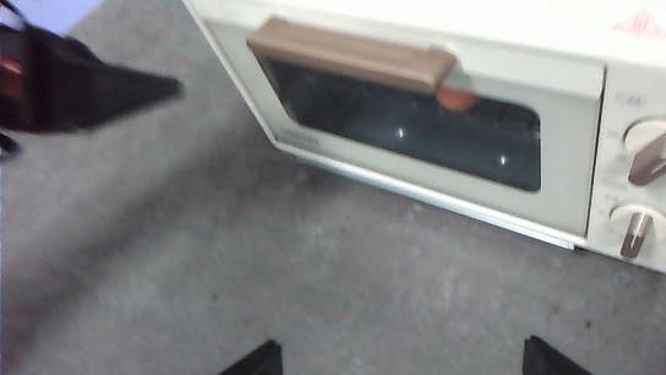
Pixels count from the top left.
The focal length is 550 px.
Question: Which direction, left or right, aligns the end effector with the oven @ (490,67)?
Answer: right

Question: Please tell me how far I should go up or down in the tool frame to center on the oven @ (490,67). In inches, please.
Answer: up 1.7

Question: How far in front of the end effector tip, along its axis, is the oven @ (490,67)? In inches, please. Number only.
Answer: 8.1

